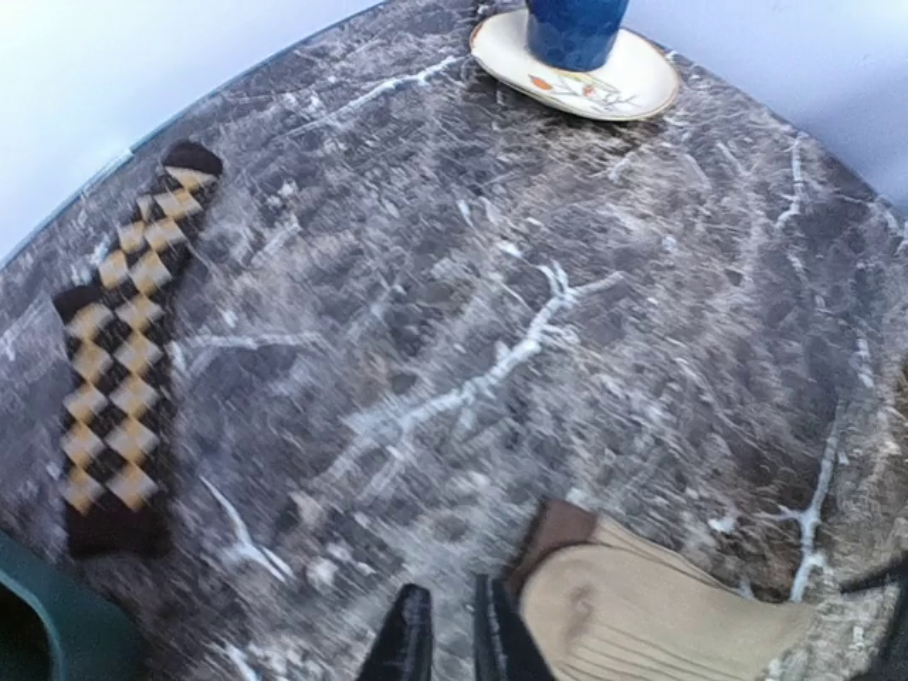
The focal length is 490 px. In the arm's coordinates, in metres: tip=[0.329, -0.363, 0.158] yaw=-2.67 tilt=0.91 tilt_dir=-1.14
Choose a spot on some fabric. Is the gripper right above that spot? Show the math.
Fabric: at (118, 412)
Going straight down, the gripper lands at: (434, 588)
Error right in the image ≈ -0.188 m
Error up in the image ≈ 0.085 m
Image right, in the arm's axes = (cos(yaw), sin(yaw)) = (cos(-2.67), sin(-2.67)) = (-0.891, -0.454)
Image up, in the arm's axes = (-sin(yaw), cos(yaw)) = (0.454, -0.891)
Move = error right × image right + error up × image up = -0.188 × (-0.891, -0.454) + 0.085 × (0.454, -0.891) = (0.206, 0.010) m
Goal = tip + move = (0.329, -0.363) + (0.206, 0.010) = (0.535, -0.353) m
Length of the move = √(0.206² + 0.010²) = 0.206 m
Lined up (within 0.02 m)? 0.206 ≥ 0.02, so no
